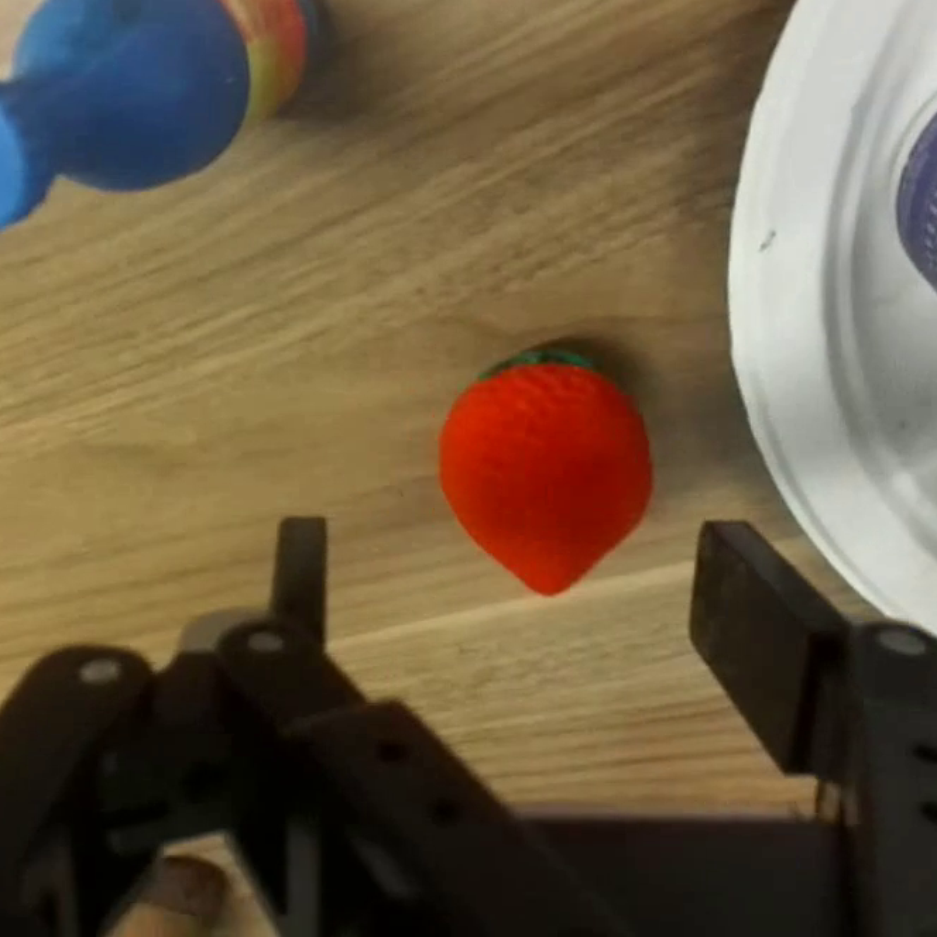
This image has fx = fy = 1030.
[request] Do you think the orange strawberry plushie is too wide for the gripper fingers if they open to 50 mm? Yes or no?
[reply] No
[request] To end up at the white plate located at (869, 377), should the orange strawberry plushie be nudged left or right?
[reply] Right
